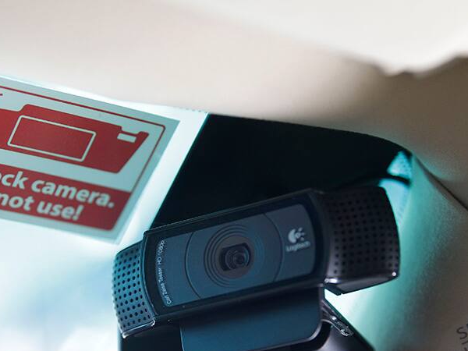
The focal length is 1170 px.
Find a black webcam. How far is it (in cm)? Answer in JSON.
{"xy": [256, 254], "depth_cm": 37.6}
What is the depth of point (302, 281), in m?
0.37
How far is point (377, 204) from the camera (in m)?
0.38
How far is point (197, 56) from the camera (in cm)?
33.8
